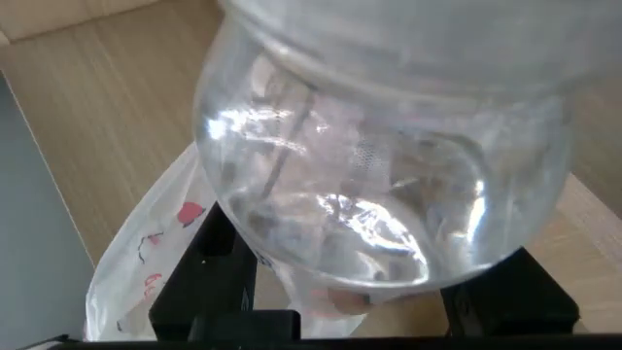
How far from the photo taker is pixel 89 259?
1.164 feet

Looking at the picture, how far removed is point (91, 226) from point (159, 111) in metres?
0.174

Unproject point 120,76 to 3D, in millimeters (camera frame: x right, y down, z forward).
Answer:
(-279, -143, 458)

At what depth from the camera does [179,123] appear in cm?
44.2

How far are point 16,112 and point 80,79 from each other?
0.287 ft

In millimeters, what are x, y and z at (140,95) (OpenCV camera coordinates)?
(-244, -113, 450)

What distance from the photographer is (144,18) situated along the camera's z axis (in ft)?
1.663

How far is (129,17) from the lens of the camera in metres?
0.503

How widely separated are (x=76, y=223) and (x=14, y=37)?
316mm

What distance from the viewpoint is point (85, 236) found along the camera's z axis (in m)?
0.364

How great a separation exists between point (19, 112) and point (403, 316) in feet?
1.813

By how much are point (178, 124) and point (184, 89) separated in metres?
0.061

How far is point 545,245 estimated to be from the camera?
36.1cm

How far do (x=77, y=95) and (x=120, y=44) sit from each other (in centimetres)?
10.6

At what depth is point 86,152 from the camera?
40.6 cm

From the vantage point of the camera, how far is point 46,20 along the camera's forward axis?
0.474 m

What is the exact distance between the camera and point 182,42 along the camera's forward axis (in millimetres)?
500

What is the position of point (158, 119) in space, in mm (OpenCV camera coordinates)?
(-213, -77, 440)
